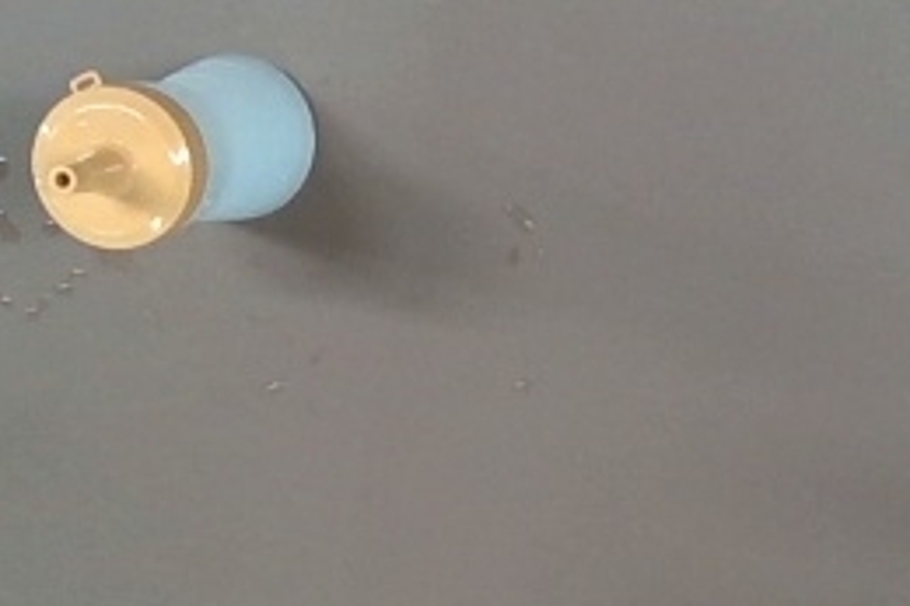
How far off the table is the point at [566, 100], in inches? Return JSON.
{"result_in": 0.0}

